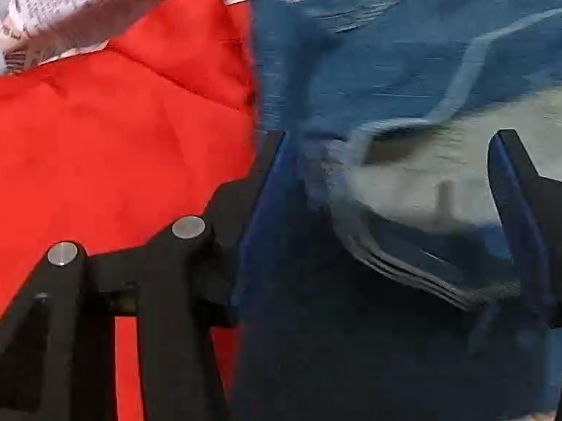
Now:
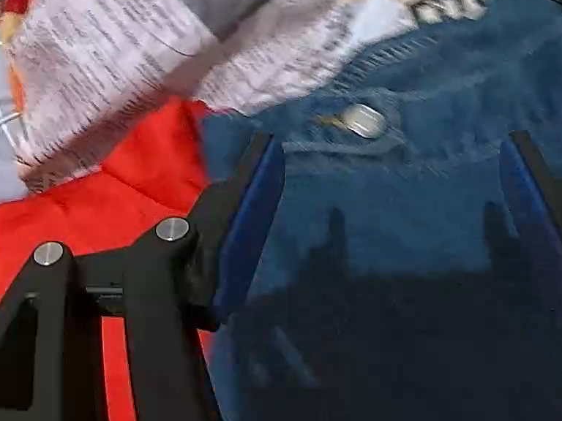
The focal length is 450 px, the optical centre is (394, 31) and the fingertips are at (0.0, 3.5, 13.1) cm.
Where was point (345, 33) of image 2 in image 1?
out of view
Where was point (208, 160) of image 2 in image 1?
[252, 48]
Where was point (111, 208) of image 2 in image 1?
[121, 92]
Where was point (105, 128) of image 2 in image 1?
[111, 6]
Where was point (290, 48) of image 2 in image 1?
out of view
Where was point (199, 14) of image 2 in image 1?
out of view
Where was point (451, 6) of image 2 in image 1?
out of view
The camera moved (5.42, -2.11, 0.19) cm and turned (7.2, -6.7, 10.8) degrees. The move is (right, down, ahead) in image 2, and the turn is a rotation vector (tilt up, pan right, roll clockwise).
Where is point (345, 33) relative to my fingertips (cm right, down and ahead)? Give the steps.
In image 1: out of view, so can't triangulate
Estimated depth ≈ 33.4 cm
Right of the camera = (x − centre x) × depth ÷ focal length = (345 − 394) × 33.4 ÷ 450 = -3.6 cm
Down from the camera = (y − centre y) × depth ÷ focal length = (33 − 31) × 33.4 ÷ 450 = 0.1 cm
Offset = (right, down, depth) − fingertips = (-3.6, 0.1, 33.4) − (0.0, 3.5, 13.1) = (-3.6, -3.4, 20.3) cm
Between the fingers? no
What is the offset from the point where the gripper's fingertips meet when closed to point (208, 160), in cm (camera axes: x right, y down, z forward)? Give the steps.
In image 1: (252, 48)
Lens distortion: too large to triangulate
Estimated depth ≈ 20.4 cm
Right of the camera ≈ -9.3 cm
Down from the camera ≈ 6.4 cm
Offset = (right, down, depth) − fingertips = (-9.3, 6.4, 20.4) − (0.0, 3.5, 13.1) = (-9.3, 2.9, 7.3) cm
Between the fingers? no
